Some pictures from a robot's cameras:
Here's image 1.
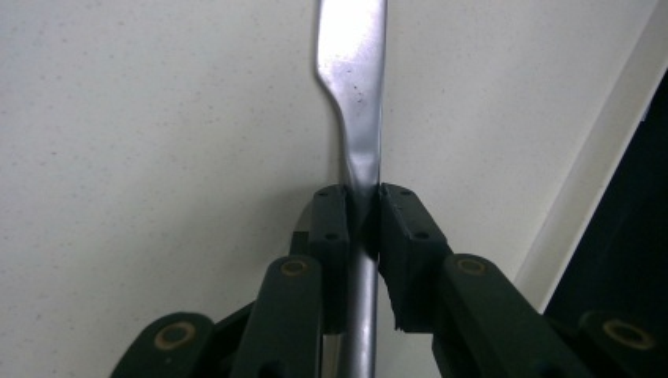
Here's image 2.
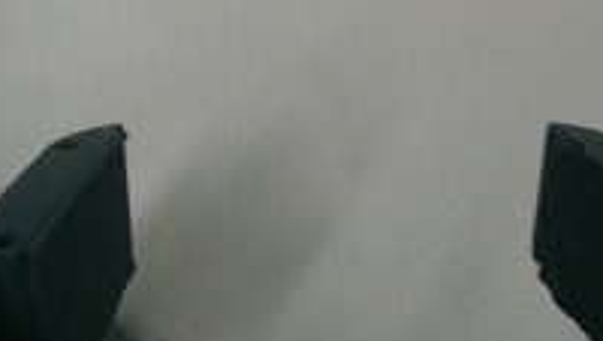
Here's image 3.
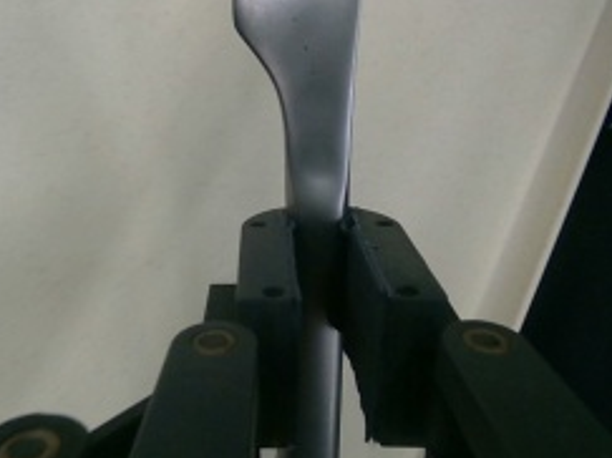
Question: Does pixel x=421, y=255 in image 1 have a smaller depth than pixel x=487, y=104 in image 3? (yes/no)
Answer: Yes

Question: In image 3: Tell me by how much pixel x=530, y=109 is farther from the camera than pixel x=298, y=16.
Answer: 4.8 inches

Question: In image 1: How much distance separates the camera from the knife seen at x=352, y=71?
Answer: 3.6 inches

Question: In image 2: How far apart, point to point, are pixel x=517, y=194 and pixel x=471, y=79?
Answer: 1.2 inches

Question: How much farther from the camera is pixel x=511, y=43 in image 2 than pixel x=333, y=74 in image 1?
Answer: 3.0 inches

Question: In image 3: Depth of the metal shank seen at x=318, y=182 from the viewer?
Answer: 3.7 inches

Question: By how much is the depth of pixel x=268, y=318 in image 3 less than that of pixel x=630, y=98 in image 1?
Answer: 3.3 inches

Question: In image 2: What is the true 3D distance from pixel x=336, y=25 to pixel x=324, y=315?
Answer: 2.6 inches

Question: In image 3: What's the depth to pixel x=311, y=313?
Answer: 3.9 inches

